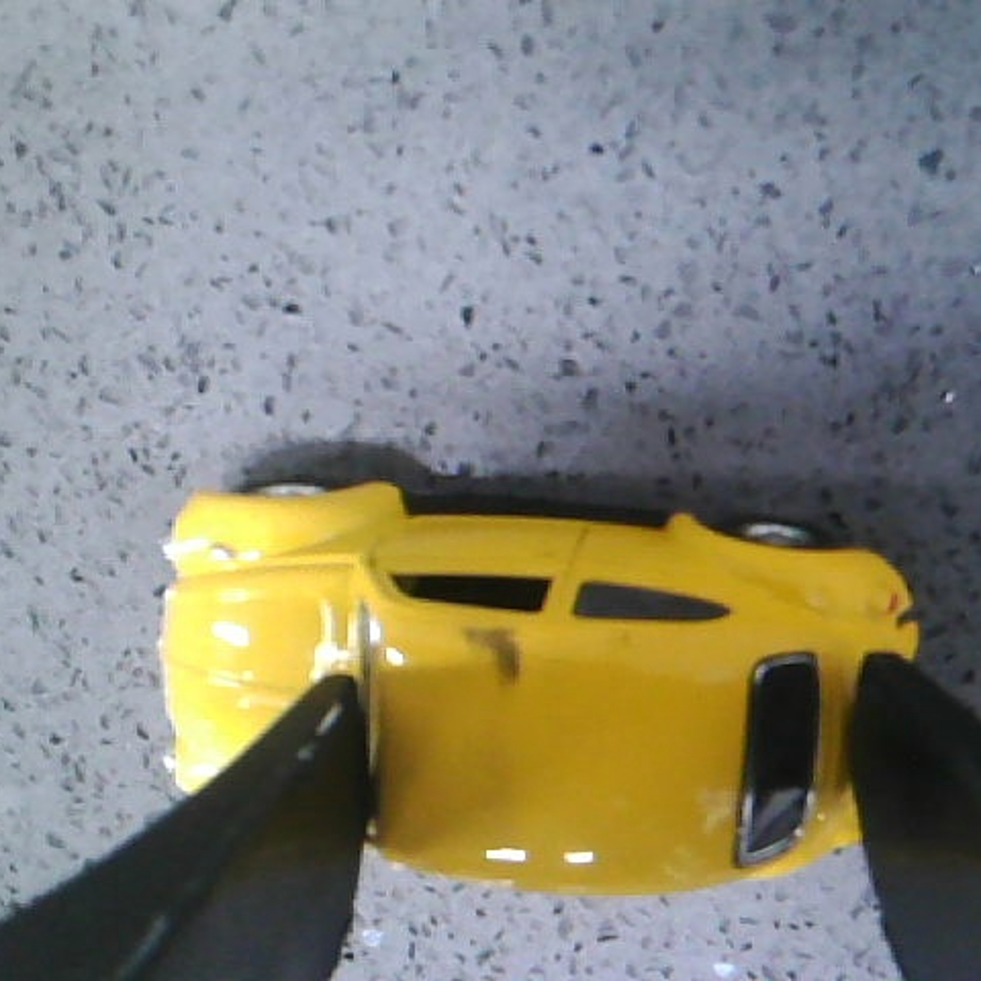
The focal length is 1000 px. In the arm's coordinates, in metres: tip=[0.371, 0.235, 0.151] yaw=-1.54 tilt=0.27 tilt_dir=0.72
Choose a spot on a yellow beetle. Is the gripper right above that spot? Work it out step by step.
Yellow beetle: at (605, 704)
Where the gripper would land: (629, 743)
Error right in the picture: about -0.001 m
Error up in the picture: about 0.007 m
Picture right, in the arm's axes = (cos(yaw), sin(yaw)) = (cos(-1.54), sin(-1.54)) = (0.031, -1.000)
Picture up, in the arm's axes = (-sin(yaw), cos(yaw)) = (1.000, 0.031)
Move = error right * picture right + error up * picture up = -0.001 * (0.031, -1.000) + 0.007 * (1.000, 0.031) = (0.007, 0.001) m
Goal = tip + move = (0.371, 0.235) + (0.007, 0.001) = (0.378, 0.236) m
Length of the move = sqrt(0.007^2 + 0.001^2) = 0.007 m
Lined up (within 0.02 m)? 0.007 < 0.02, so yes
